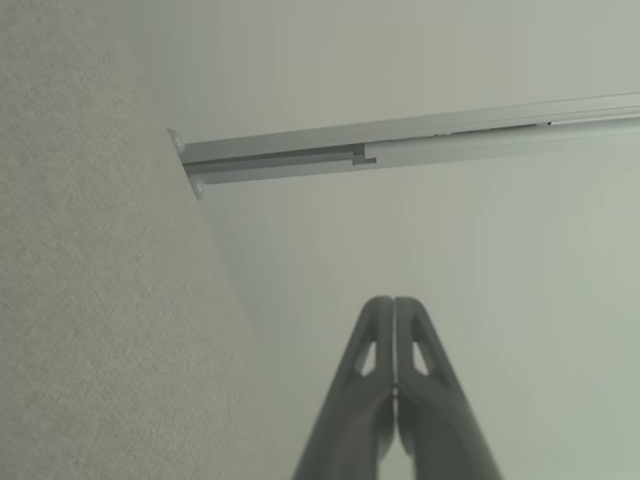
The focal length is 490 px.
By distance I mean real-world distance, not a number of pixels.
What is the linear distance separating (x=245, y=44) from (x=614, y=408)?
0.969m

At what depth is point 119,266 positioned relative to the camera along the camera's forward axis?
287 mm

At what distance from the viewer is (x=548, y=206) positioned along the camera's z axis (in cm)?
72.4

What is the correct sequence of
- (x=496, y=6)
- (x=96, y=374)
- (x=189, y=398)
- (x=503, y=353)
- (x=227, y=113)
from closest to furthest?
(x=96, y=374) → (x=189, y=398) → (x=496, y=6) → (x=227, y=113) → (x=503, y=353)

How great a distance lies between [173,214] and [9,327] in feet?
0.570

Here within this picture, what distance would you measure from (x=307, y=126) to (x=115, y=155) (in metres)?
0.422

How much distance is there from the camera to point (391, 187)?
0.745 m

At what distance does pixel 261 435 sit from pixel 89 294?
0.288 meters

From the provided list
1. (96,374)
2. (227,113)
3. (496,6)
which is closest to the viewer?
(96,374)

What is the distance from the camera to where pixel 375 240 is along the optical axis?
792 mm

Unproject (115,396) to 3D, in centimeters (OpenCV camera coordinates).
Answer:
(-10.3, 8.1, 26.3)

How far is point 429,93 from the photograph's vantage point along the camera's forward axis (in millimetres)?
659

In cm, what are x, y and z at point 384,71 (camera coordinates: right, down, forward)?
(8.7, -22.1, 65.1)

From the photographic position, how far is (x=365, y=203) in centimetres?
76.3

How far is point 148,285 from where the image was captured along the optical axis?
313 mm

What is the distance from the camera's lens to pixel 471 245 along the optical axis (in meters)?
0.773

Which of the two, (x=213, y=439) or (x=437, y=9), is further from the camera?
(x=437, y=9)

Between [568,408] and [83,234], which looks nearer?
[83,234]

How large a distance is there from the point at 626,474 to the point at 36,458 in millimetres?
1285

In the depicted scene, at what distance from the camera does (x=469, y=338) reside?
2.831ft

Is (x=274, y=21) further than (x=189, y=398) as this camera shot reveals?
Yes

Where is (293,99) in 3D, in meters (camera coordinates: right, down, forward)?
(-0.031, -0.187, 0.681)

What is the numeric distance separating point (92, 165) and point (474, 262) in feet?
2.081
